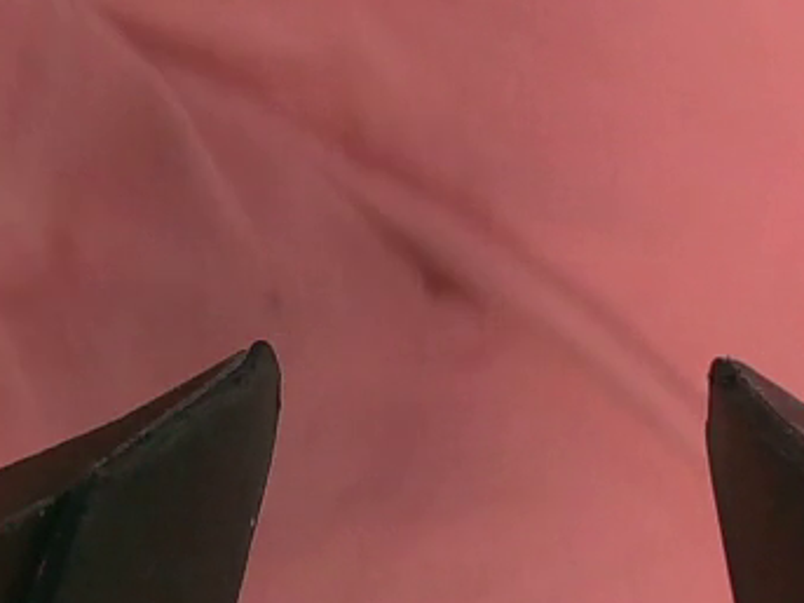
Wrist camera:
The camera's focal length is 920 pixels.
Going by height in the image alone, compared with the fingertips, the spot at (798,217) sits higher.
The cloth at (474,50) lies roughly 14.8 cm from the fingertips.
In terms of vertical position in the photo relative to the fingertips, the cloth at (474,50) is further up.
